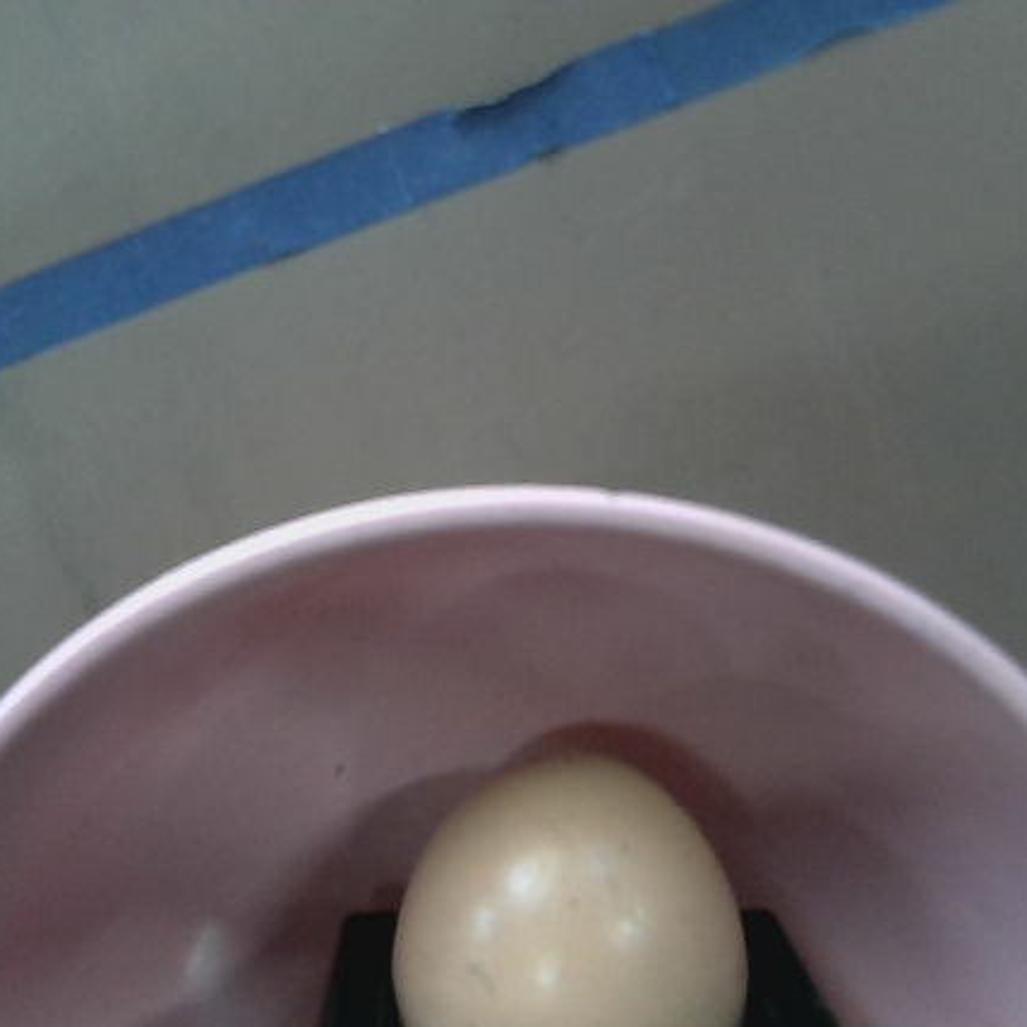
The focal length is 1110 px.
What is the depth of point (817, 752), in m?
0.138
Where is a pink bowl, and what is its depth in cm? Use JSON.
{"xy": [121, 881], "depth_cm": 13.9}
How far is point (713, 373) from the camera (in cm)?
14.7
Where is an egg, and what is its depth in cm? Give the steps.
Location: (569, 934)
Edges: (394, 952), (742, 952)
Size in the image = 742 - 394 = 348 px
Physical size ≈ 4.0 cm
Distance from the camera = focal length · physical size / size in the image = 1110 · 4.0 / 348 = 12.8 cm
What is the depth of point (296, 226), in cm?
14.6
